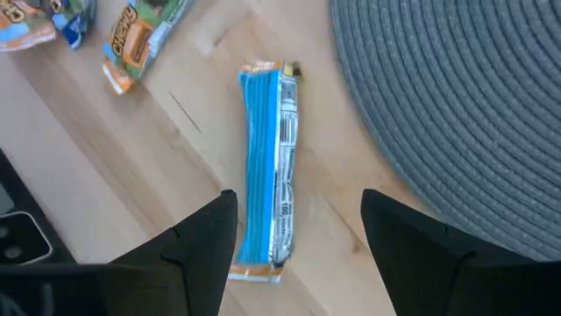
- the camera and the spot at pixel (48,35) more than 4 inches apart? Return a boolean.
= true
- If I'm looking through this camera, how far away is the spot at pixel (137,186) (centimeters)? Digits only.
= 21.0
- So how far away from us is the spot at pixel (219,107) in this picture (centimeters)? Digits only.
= 18.9
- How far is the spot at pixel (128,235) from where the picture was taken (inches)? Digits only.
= 8.4
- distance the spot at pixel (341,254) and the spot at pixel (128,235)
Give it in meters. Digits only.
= 0.157
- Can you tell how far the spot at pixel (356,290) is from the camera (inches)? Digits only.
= 6.7
